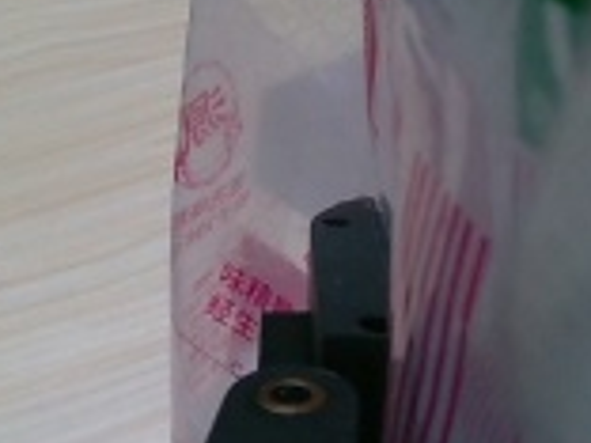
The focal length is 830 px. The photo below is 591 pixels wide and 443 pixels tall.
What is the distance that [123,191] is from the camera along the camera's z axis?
0.364m

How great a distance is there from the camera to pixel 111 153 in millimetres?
380

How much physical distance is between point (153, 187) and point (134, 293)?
0.058 metres

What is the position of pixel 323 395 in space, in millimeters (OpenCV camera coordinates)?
(3, 16, 77)

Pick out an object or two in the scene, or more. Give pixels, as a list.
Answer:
- pouch (490, 255)

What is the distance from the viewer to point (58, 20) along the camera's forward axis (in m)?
0.449

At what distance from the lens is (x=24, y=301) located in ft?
1.059

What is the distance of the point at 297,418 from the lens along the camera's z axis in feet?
0.240

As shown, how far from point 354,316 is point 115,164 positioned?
0.298 meters

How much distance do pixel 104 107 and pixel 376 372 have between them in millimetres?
335

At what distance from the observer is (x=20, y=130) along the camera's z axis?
39.0 cm

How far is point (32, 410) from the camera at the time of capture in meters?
0.290

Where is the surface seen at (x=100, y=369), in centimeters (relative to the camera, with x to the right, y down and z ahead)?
(-7.1, 5.5, 30.2)

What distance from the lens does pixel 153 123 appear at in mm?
395
